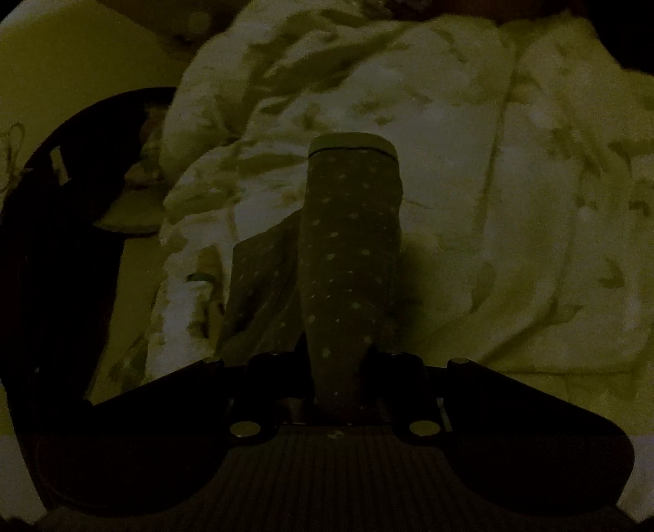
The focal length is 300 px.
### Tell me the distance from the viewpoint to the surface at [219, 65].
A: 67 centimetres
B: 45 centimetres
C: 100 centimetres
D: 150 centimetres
B

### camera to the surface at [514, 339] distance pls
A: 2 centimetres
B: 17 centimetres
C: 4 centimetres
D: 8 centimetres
B

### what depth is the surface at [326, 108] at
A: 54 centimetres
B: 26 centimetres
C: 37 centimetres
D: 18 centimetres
C

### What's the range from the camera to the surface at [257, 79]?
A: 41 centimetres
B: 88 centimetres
A

